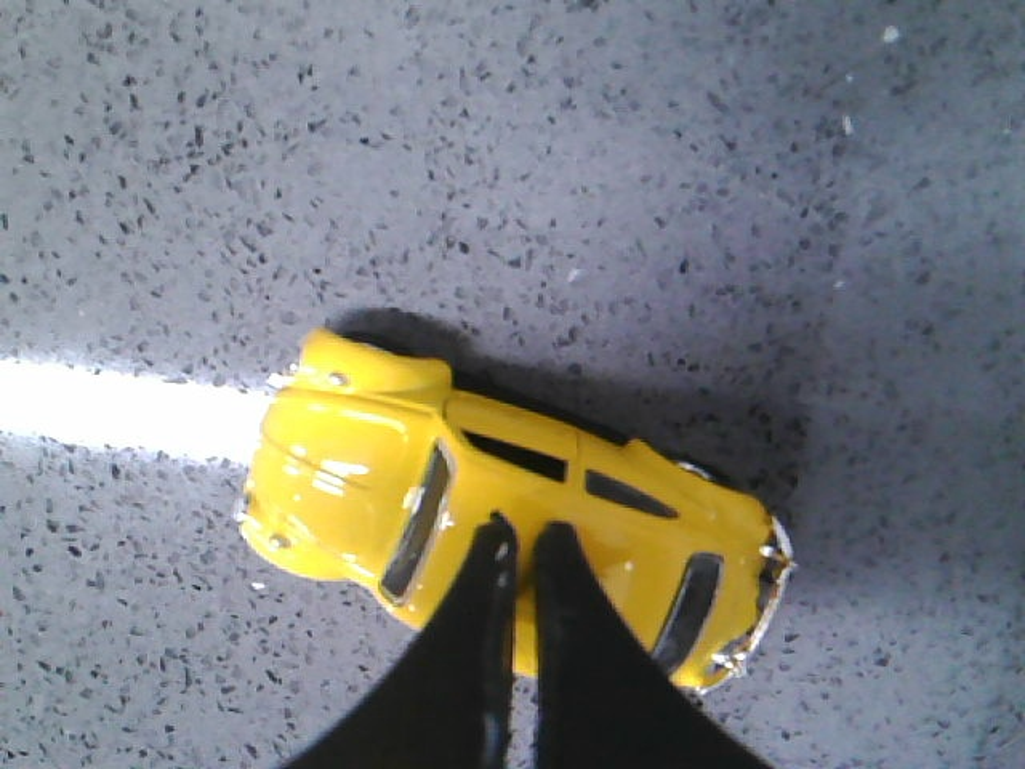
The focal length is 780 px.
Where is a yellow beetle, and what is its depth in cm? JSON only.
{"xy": [381, 463], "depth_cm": 14.0}
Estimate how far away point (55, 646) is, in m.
0.177
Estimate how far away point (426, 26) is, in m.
0.157
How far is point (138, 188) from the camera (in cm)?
16.2
